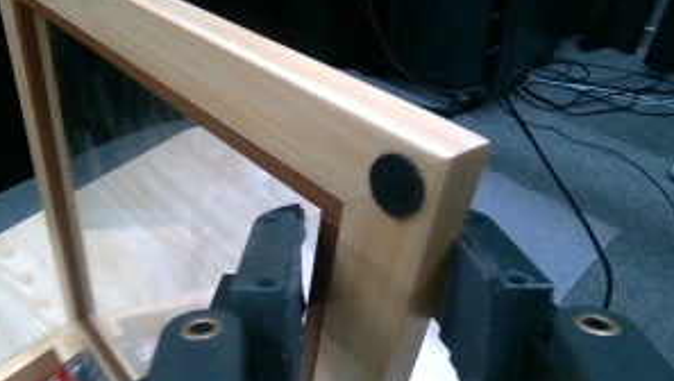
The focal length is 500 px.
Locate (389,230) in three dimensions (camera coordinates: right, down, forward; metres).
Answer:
(0.008, 0.006, 0.077)

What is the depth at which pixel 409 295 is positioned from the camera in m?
0.078

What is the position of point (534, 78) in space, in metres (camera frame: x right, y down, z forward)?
(0.702, -0.399, 1.784)

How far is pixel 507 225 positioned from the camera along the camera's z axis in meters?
1.294

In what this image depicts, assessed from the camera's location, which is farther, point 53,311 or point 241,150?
point 53,311

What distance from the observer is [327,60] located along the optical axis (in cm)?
159.7

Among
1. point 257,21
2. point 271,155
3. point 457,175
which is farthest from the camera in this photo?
point 257,21

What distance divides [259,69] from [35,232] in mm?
487

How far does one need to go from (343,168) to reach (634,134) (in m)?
1.717

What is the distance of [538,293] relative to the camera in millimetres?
70

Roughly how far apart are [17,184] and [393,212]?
5.742 ft

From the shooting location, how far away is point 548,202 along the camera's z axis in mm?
1348

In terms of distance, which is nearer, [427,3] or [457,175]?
[457,175]

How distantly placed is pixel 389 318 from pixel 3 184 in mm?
1719

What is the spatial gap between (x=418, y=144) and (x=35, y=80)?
0.211 meters

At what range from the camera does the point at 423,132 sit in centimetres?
7.4

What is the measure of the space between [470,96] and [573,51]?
1.881ft

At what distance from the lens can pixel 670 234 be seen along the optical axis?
1242 millimetres

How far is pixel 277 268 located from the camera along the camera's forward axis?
76 mm

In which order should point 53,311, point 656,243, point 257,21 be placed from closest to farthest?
point 53,311, point 656,243, point 257,21

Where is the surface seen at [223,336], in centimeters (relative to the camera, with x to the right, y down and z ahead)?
(-1.5, 1.9, 6.4)

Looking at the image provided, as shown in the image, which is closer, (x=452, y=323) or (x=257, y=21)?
(x=452, y=323)

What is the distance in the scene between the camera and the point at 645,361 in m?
0.060
